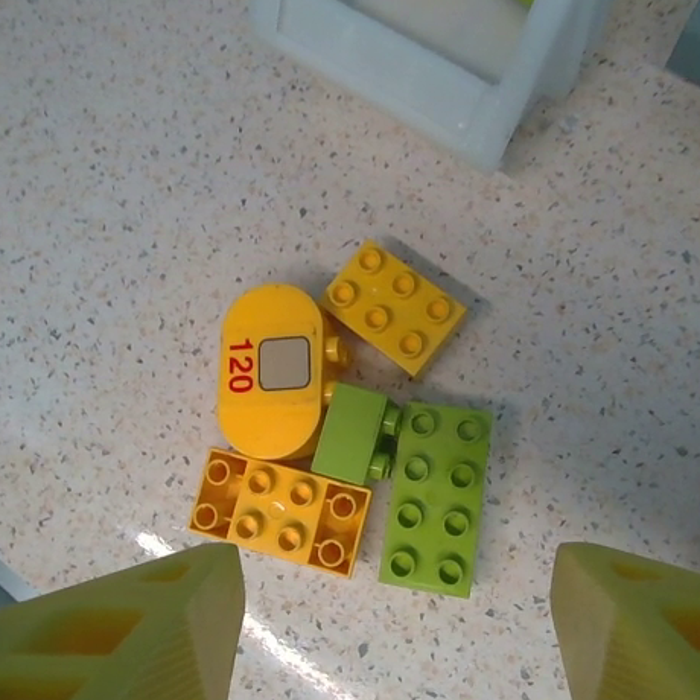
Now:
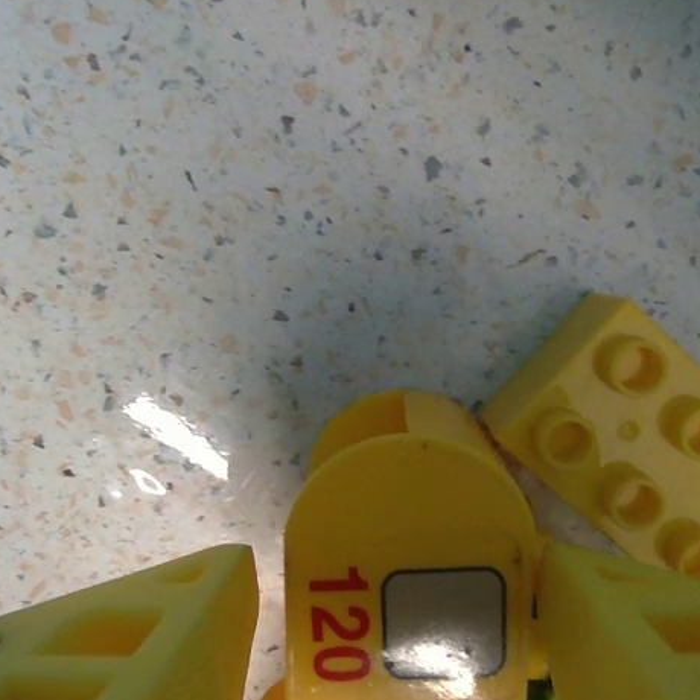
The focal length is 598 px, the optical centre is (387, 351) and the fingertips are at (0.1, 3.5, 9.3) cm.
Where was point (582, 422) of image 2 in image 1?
[349, 281]
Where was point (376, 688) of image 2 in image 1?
[255, 395]
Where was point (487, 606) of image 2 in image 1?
[302, 354]
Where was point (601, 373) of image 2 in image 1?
[362, 265]
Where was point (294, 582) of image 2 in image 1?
[224, 346]
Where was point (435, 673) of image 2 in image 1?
[280, 387]
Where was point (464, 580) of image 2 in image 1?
[292, 342]
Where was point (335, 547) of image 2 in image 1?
[240, 330]
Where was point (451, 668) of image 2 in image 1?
[286, 384]
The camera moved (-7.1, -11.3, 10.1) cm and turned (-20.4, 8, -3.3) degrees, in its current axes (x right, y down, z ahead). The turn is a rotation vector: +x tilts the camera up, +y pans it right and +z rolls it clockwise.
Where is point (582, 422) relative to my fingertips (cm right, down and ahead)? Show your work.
Same point in image 1: (349, 281)
Lens distortion: small
Without the rotation = (349, 281) rotated by (20.4, -8, 3.3) degrees = (265, 36)
Disparity in y = 36 − 422 = -386 px
Pixels from centre = 36 − 351 = -315 px
Depth = (focal length × move down − pixels from centre × move ahead) ÷ disparity = (598 × (-11.3) − (-315) × 10.1) ÷ (-386) = (-6757.4 − (-3181.5)) ÷ (-386) = -3575.9 ÷ (-386) = 9.3 cm
Right of the camera = (x − centre x) × depth ÷ focal length = (582 − 387) × 9.3 ÷ 598 = 3.0 cm
Down from the camera = (y − centre y) × depth ÷ focal length = (422 − 351) × 9.3 ÷ 598 = 1.1 cm
Offset = (right, down, depth) − fingertips = (3.0, 1.1, 9.3) − (0.1, 3.5, 9.3) = (2.9, -2.4, 0.0) cm
Between the fingers? no
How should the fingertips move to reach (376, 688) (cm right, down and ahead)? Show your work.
Same point in image 1: (255, 395)
Lens distortion: small
Without the rotation = (255, 395) rotated by (20.4, -8, 3.3) degrees = (160, 163)
Disparity in y = 163 − 688 = -525 px
Pixels from centre = 163 − 351 = -188 px
Depth = (focal length × move down − pixels from centre × move ahead) ÷ disparity = (598 × (-11.3) − (-188) × 10.1) ÷ (-525) = (-6757.4 − (-1898.8)) ÷ (-525) = -4858.6 ÷ (-525) = 9.3 cm
Right of the camera = (x − centre x) × depth ÷ focal length = (376 − 387) × 9.3 ÷ 598 = -0.2 cm
Down from the camera = (y − centre y) × depth ÷ focal length = (688 − 351) × 9.3 ÷ 598 = 5.2 cm
Offset = (right, down, depth) − fingertips = (-0.2, 5.2, 9.3) − (0.1, 3.5, 9.3) = (-0.3, 1.7, 0.0) cm
Between the fingers? maybe
